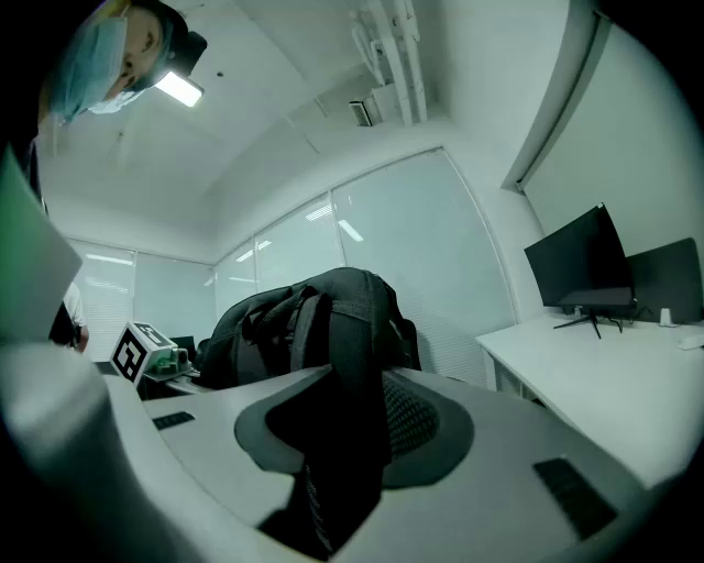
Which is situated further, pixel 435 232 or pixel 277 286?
pixel 277 286

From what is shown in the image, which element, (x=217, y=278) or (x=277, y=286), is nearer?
(x=277, y=286)

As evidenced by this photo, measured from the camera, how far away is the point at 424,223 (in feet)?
4.251

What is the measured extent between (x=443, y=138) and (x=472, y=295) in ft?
5.264

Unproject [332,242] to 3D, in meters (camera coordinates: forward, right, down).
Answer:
(1.606, -0.198, -0.391)

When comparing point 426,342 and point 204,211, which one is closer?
point 426,342

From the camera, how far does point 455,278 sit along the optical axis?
115.7 cm

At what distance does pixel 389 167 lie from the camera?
1.469 meters

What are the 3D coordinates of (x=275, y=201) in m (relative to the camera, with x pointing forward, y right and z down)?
(2.040, -1.065, -1.107)

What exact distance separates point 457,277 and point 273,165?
117.60 inches

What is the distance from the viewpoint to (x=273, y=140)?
202.5 cm

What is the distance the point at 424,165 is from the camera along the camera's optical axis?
4.396 ft

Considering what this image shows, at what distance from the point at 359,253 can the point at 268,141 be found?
252.4 centimetres

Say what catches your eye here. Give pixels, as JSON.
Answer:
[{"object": "dark strap", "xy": [347, 373]}]

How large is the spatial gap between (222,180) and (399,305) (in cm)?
374.5

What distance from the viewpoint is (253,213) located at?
2.210 meters

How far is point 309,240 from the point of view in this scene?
1724mm

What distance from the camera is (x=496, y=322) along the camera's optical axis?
0.995 m
